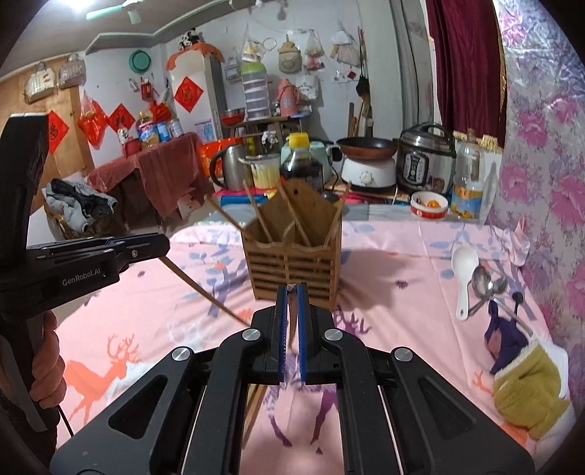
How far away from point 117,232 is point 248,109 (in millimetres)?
1743

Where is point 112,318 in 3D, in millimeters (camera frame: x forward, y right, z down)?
(325, -369, 174)

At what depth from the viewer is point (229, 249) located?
0.556 metres

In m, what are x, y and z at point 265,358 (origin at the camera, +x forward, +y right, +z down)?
(0.069, -0.009, 0.043)

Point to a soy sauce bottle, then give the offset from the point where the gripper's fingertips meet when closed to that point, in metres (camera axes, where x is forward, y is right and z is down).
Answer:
(302, 164), offset (0.218, 0.013, -0.146)

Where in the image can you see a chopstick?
[203,292]

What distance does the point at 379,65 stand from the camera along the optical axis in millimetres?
1532

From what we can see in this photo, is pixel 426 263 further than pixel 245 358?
Yes

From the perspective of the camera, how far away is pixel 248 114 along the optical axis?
1939mm

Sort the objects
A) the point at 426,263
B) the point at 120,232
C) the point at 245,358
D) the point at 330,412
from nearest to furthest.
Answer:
the point at 245,358
the point at 330,412
the point at 426,263
the point at 120,232

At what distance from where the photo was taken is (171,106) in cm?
222.7

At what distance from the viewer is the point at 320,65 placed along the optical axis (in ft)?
5.911

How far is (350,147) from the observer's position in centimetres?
76.0

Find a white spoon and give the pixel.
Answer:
(463,272)

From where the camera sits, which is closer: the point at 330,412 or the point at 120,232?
the point at 330,412

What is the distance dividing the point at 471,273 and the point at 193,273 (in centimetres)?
59.1

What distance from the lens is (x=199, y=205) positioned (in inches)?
83.78

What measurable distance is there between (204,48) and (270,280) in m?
2.547

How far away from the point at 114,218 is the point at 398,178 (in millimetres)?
2261

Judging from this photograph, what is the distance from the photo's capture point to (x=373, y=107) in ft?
5.882
